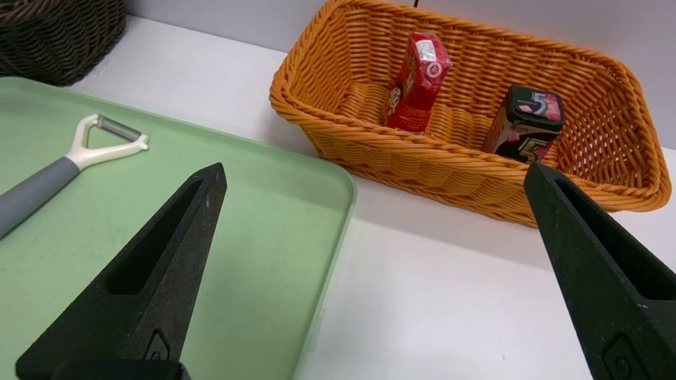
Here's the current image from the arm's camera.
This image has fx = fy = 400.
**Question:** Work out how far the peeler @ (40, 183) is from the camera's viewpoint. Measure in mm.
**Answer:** 301

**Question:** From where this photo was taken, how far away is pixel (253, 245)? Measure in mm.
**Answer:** 307

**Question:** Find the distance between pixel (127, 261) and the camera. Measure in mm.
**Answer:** 85

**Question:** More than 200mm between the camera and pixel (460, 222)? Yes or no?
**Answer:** yes

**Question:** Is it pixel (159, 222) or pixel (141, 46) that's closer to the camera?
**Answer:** pixel (159, 222)

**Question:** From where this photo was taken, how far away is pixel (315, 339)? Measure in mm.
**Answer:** 268

